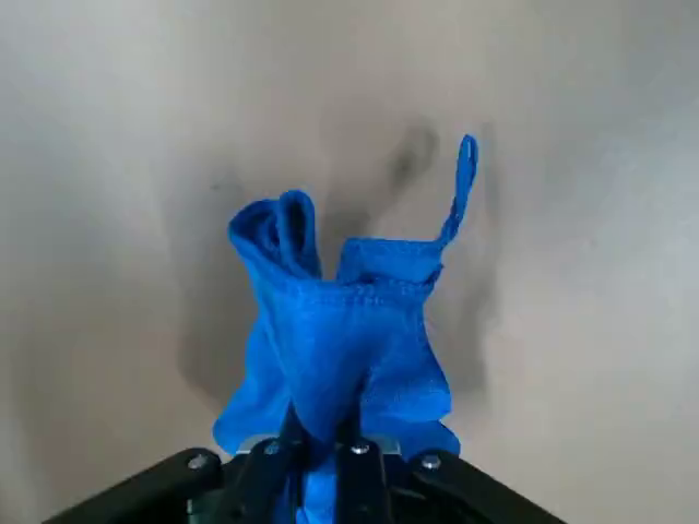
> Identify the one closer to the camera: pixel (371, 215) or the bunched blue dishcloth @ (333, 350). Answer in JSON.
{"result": "bunched blue dishcloth @ (333, 350)"}
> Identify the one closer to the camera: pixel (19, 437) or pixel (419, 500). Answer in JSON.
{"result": "pixel (419, 500)"}
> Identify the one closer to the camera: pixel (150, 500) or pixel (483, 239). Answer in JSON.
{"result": "pixel (150, 500)"}
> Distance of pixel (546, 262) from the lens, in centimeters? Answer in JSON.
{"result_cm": 21.3}
